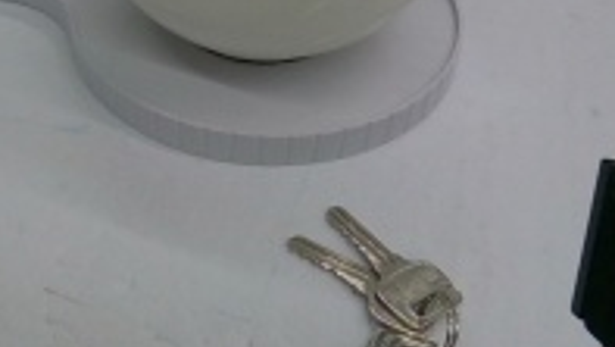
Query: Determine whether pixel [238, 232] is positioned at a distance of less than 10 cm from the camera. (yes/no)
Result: No
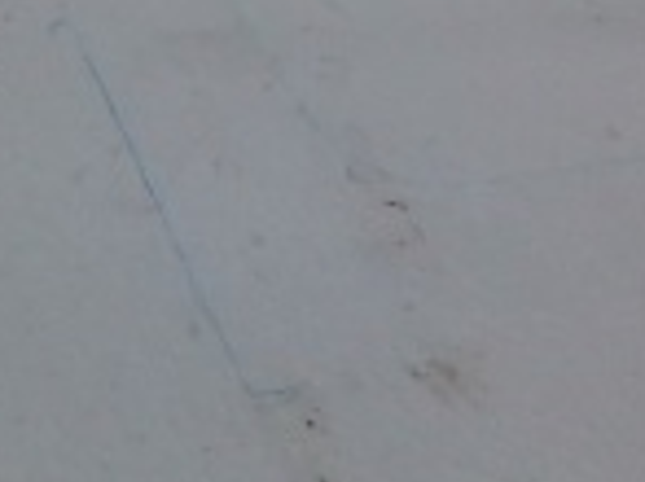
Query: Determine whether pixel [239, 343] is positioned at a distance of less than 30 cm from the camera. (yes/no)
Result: Yes
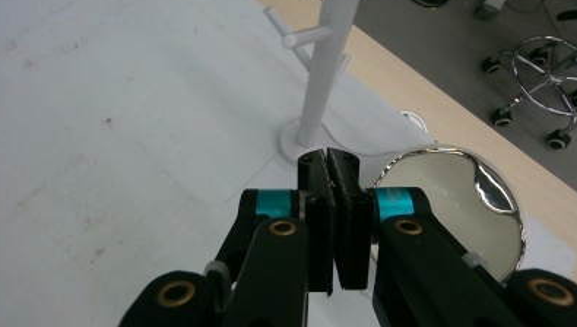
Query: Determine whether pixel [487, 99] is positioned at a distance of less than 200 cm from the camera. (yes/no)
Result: Yes
